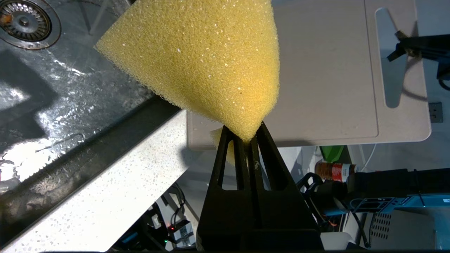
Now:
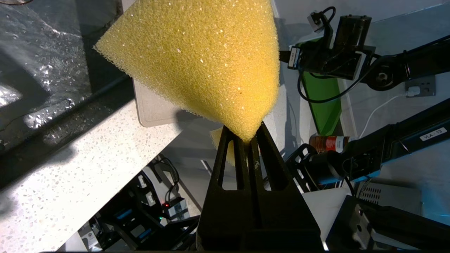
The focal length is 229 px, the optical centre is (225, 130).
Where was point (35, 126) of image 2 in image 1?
[49, 161]
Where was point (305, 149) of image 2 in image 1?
[310, 178]
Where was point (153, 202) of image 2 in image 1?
[159, 225]
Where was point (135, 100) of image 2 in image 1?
[143, 142]
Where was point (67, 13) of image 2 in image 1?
[83, 53]
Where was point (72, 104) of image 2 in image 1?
[85, 138]
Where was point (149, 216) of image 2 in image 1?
[154, 240]
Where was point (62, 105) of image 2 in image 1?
[75, 139]
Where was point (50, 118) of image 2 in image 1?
[64, 152]
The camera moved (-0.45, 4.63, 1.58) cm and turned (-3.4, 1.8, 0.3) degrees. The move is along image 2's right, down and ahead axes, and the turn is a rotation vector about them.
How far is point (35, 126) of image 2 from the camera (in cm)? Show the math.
In image 1: (49, 161)
Lens distortion: small
Without the rotation = (49, 161) rotated by (3.4, -1.8, -0.3) degrees = (39, 149)
Shift in y = 149 − 126 = 23 px
Pixels from centre = 149 − 130 = 19 px
Depth = (focal length × move down − pixels from centre × move ahead) ÷ shift = (229 × 4.63 − 19 × 1.58) ÷ 23 = (1060.27 − 30.02) ÷ 23 = 1030.25 ÷ 23 = 44.8 cm
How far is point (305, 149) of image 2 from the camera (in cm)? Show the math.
In image 1: (310, 178)
Lens distortion: small
Without the rotation = (310, 178) rotated by (3.4, -1.8, -0.3) degrees = (301, 163)
Shift in y = 163 − 149 = 14 px
Pixels from centre = 163 − 130 = 33 px
Depth = (focal length × move down − pixels from centre × move ahead) ÷ shift = (229 × 4.63 − 33 × 1.58) ÷ 14 = (1060.27 − 52.14) ÷ 14 = 1008.13 ÷ 14 = 72.0 cm
